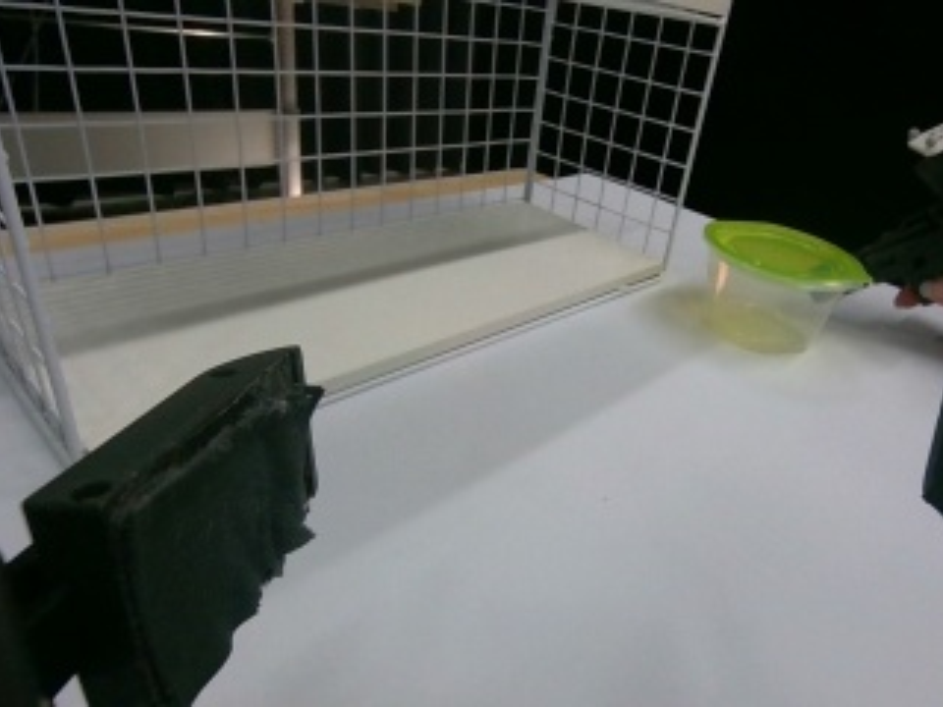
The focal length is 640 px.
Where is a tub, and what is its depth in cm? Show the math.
Location: (779, 281)
Edges: (711, 288), (859, 288)
Span in the image = 859 − 711 = 148 px
Real span ≈ 9.2 cm
Depth = focal length × real span / span in the image = 640 × 9.2 / 148 = 39.8 cm
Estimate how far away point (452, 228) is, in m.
0.494
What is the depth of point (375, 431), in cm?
29.5
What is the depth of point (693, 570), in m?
0.253
